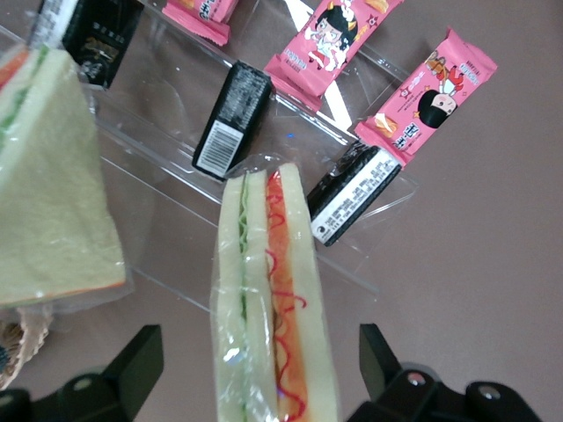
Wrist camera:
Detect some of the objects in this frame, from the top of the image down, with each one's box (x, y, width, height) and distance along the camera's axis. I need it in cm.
pink snack packet: [265, 0, 139, 113]; 27.1 cm
black snack packet: [29, 0, 115, 89]; 21.8 cm
clear plastic tray: [0, 0, 416, 291]; 34.8 cm
pink snack packet: [355, 28, 142, 139]; 27.5 cm
wrapped sandwich: [0, 47, 125, 260]; 17.3 cm
black snack packet: [193, 62, 80, 118]; 21.2 cm
black snack packet: [307, 142, 94, 104]; 21.8 cm
wrapped sandwich: [212, 164, 127, 258]; 14.8 cm

